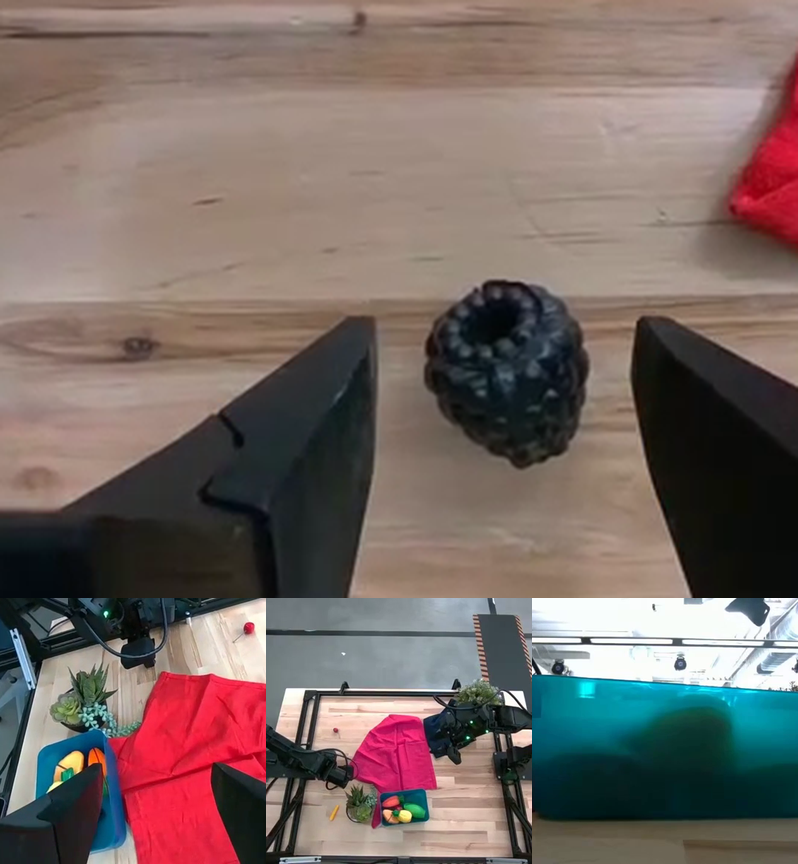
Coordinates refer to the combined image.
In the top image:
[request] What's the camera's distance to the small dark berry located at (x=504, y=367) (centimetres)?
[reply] About 10.5 centimetres from the camera.
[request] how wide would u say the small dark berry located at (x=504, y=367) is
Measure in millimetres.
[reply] That'd be about 26 millimetres.
